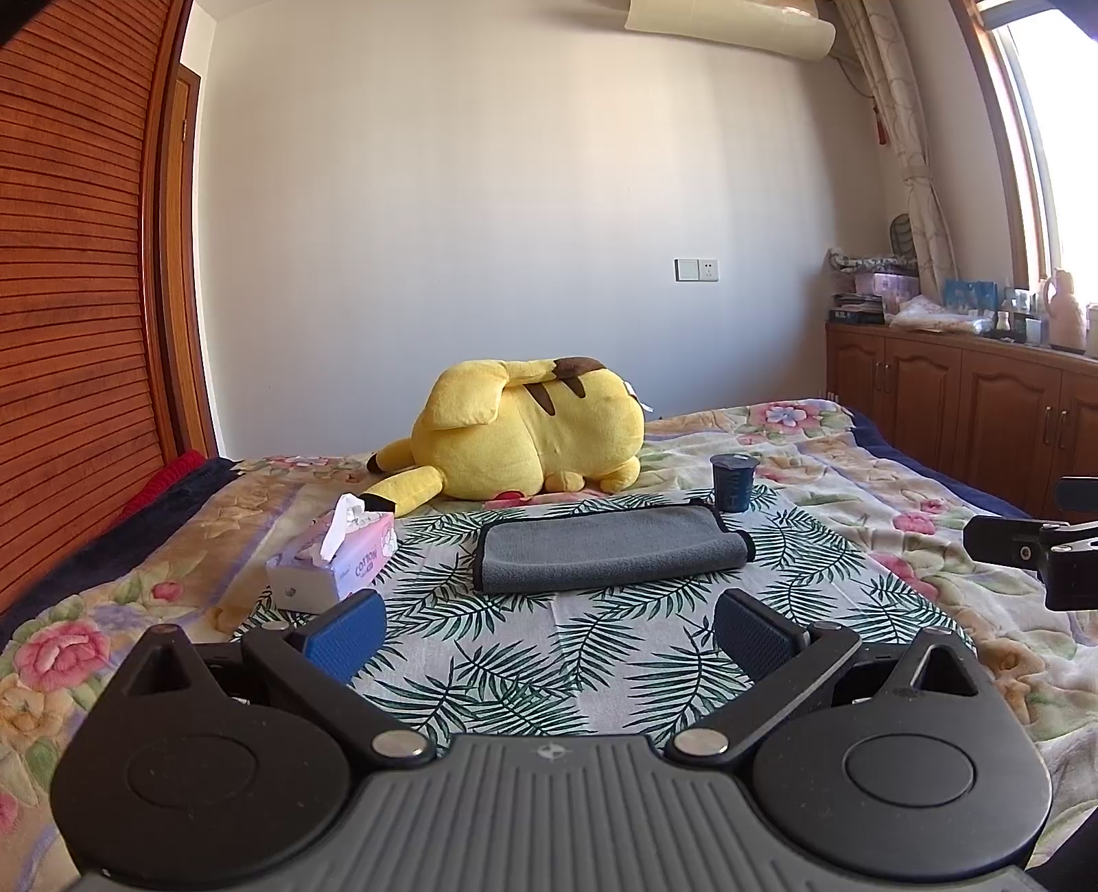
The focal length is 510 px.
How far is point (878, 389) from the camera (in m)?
1.54
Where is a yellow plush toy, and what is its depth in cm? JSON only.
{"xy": [550, 425], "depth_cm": 80.6}
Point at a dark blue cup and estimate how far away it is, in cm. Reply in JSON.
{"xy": [733, 472], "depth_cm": 63.2}
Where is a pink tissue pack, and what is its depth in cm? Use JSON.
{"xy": [302, 587], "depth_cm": 44.8}
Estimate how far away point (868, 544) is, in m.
0.56
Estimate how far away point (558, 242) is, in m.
1.65
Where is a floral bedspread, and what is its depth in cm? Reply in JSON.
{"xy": [901, 519], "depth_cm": 60.6}
